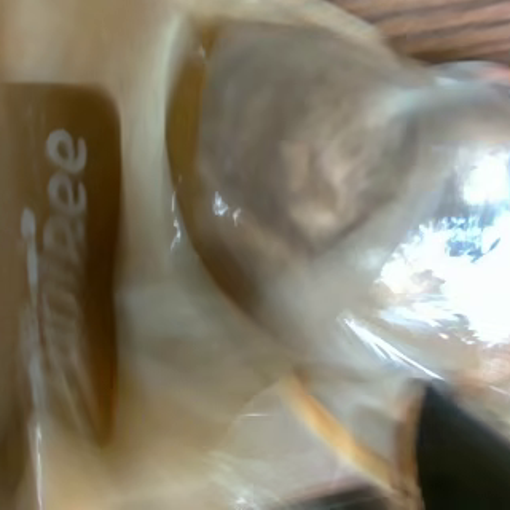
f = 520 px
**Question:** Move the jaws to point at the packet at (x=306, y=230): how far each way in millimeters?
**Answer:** right 28 and up 10

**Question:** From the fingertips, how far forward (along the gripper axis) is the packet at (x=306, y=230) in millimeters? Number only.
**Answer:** 54

